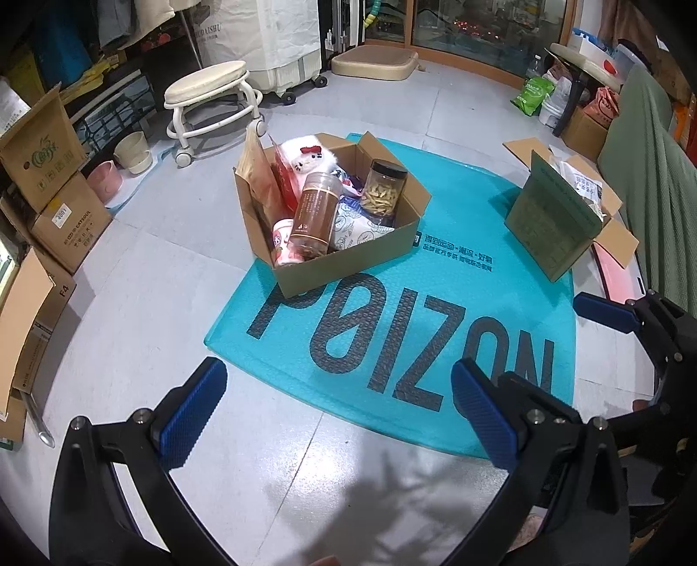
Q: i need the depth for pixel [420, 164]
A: Around 589 millimetres.
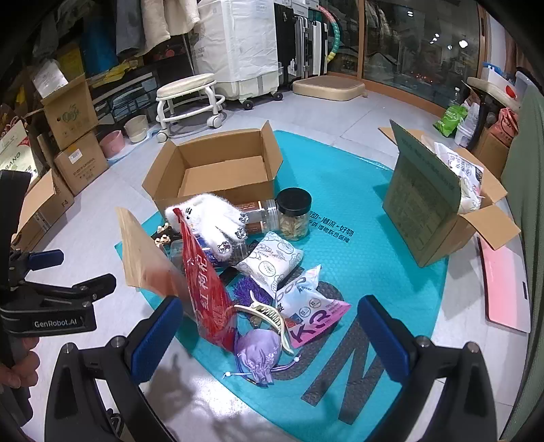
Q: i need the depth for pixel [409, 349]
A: Around 60 millimetres.
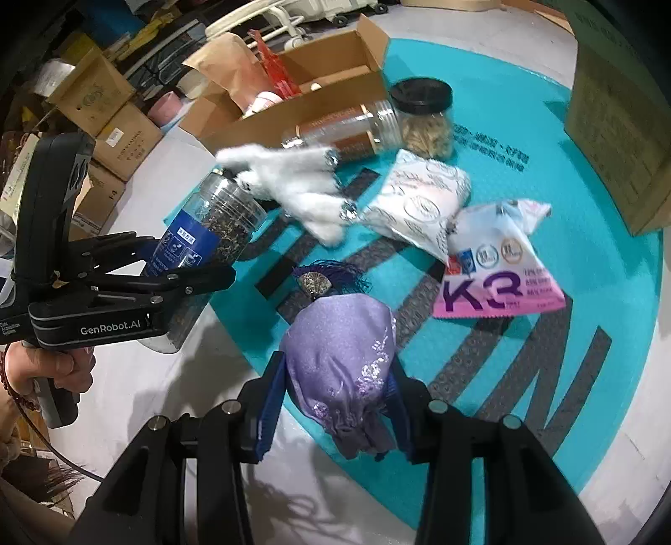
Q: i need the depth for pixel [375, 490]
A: Around 132 millimetres.
